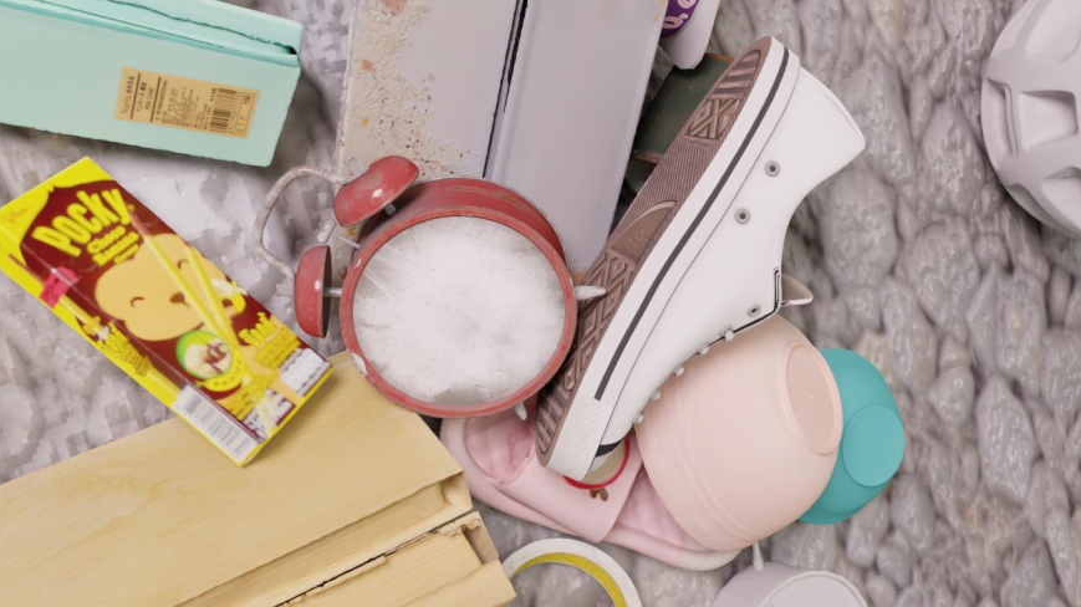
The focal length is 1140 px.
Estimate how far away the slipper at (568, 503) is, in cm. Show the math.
Edge pixels: (464, 472), (737, 553)
Actual size parallel to the image plane ≈ 16.6 cm
Apparent size = sqrt((737 - 464)^2 + (553 - 472)^2) = 285 px
Distance = focal length * actual size / apparent size = 1140 * 16.6 / 285 = 66.4 cm
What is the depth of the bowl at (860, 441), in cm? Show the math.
Edge pixels: (850, 350), (827, 525)
Actual size parallel to the image plane ≈ 11.9 cm
Apparent size = sqrt((850 - 827)^2 + (525 - 350)^2) = 177 px
Distance = focal length * actual size / apparent size = 1140 * 11.9 / 177 = 76.6 cm
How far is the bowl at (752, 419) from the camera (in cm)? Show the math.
Edge pixels: (656, 493), (837, 384)
Actual size parallel to the image plane ≈ 12.4 cm
Apparent size = sqrt((837 - 656)^2 + (493 - 384)^2) = 211 px
Distance = focal length * actual size / apparent size = 1140 * 12.4 / 211 = 67.0 cm
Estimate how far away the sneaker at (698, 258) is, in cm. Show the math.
Edge pixels: (822, 81), (558, 473)
Actual size parallel to the image plane ≈ 24.6 cm
Apparent size = sqrt((822 - 558)^2 + (473 - 81)^2) = 473 px
Distance = focal length * actual size / apparent size = 1140 * 24.6 / 473 = 59.3 cm
